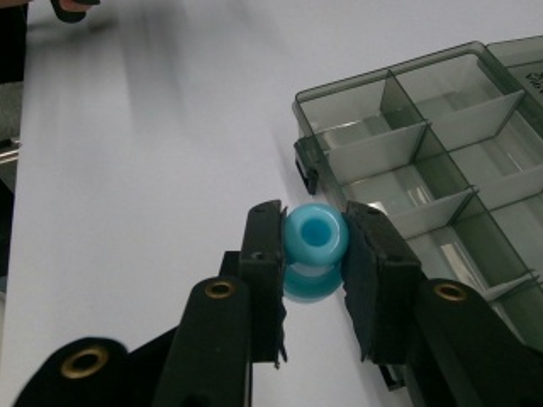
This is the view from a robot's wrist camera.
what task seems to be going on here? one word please sorting
The small blue bead at pixel 316,234 is how far from the camera (mm)? Number only. 85
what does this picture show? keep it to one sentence it shows a black two-jaw gripper holding light blue round pieces with a hole in the middle, next to a clear grey divided box on a white surface.
Report the depth difference of the spot at 498,94 with respect to the spot at 309,355. [mm] Number only. 43
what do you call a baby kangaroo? a baby kangaroo is called a joey.
Is the spot at 357,61 further back in the scene than the spot at 148,272? Answer yes or no. Yes
How far from the camera would you say the spot at 296,102 is (mm)? Number only. 225
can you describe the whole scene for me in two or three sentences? a black gripper is pinching shiny light blue ring-shaped pieces between its two jaws above a white surface. to the right there's a see-through smoky grey box split into compartments, and the ones in view look empty. the far left edge shows some dark, cluttered background.
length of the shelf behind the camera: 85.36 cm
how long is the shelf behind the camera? the shelf behind the camera is 85.36 cm long.
